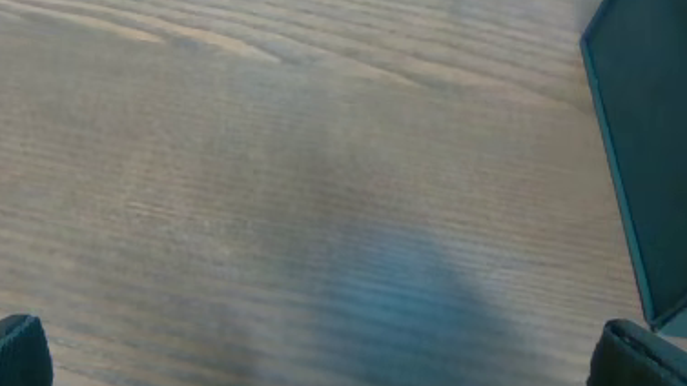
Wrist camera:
distance camera to the spot at pixel (x=330, y=33) = 32.6 centimeters
greater camera distance (the spot at pixel (x=427, y=81), the spot at pixel (x=350, y=253)) = The spot at pixel (x=427, y=81)
camera depth of the spot at pixel (x=465, y=346) = 23.4 centimeters
depth order the spot at pixel (x=611, y=374) vs the spot at pixel (x=445, y=150) - farther = The spot at pixel (x=445, y=150)
the spot at pixel (x=330, y=33) → the spot at pixel (x=427, y=81) length = 6.0 centimeters
the spot at pixel (x=135, y=315) depth from viewpoint = 22.0 centimeters
